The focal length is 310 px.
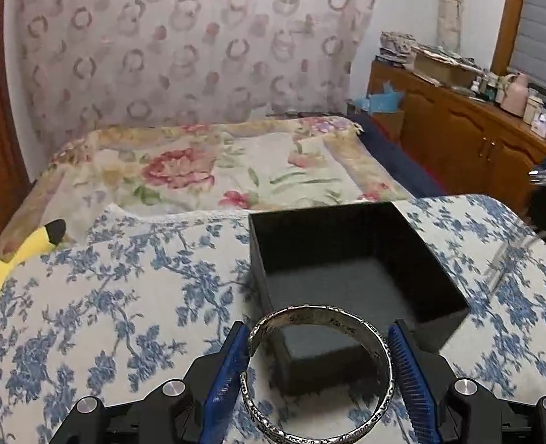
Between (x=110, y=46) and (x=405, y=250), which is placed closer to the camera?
(x=405, y=250)

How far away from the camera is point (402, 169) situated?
1.062m

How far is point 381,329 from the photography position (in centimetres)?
22.1

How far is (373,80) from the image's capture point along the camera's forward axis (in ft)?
6.632

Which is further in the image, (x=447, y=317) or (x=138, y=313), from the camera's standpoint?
(x=138, y=313)

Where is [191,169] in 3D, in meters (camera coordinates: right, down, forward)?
(-0.274, -0.175, 1.003)

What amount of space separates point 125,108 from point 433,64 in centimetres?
186.7

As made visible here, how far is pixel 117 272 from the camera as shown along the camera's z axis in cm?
26.6

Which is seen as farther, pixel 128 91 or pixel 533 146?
pixel 128 91

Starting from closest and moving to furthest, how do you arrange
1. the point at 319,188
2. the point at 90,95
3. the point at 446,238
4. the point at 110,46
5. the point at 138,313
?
1. the point at 138,313
2. the point at 446,238
3. the point at 319,188
4. the point at 110,46
5. the point at 90,95

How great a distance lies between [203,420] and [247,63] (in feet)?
6.699

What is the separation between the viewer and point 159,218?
2.510 feet

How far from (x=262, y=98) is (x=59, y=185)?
145.7cm

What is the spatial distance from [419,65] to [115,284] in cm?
194.0

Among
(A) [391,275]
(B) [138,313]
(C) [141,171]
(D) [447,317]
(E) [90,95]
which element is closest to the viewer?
(D) [447,317]

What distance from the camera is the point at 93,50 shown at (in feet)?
4.730

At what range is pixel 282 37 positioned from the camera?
5.728ft

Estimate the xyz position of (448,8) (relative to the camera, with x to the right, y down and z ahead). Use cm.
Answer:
(107.1, -146.9, 145.9)

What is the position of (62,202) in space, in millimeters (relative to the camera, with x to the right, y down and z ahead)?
(-642, -74, 783)

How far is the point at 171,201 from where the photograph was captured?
33.21 inches

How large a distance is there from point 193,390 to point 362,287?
0.206 m

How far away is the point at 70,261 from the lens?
0.901ft

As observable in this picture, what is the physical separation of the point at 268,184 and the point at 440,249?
679mm
